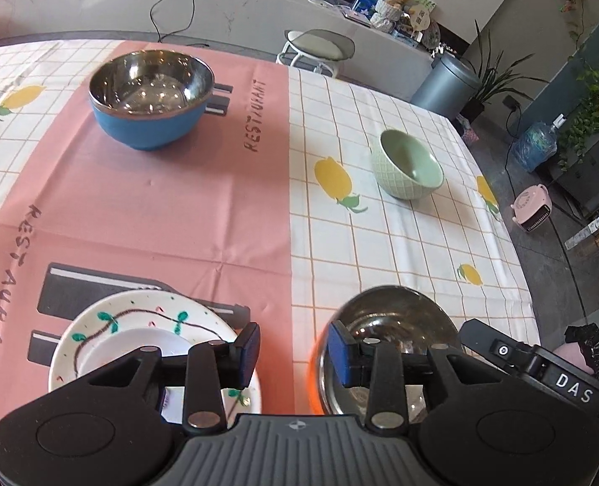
Query: If I'm looking through this camera, how far away is the surface at <239, 401>, in m?
Result: 0.182 meters
Query: If I'm looking through this camera, how far away is the grey bin @ <446, 86>, in m?
Result: 1.219 meters
Query: If I'm looking through this camera, how far away is the pink runner @ <148, 193>, in m?
Result: 0.254 meters
Query: If I'm looking through this camera, how far away is the patterned plate @ <127, 314>, in m?
Result: 0.183 meters
Query: If I'm looking through this camera, how far away is the surface at <399, 232>, in m?
Result: 0.343 meters
Query: If I'm looking through this camera, how far away is the blue steel-lined bowl @ <151, 97>, in m?
Result: 0.264 meters
Query: Distance of the stool @ <318, 48> from the lens, in m?
Result: 1.070 meters
Query: Length of the straight line joining the stool @ <318, 48> and the patterned plate @ <127, 314>, in m?
Result: 1.226 meters
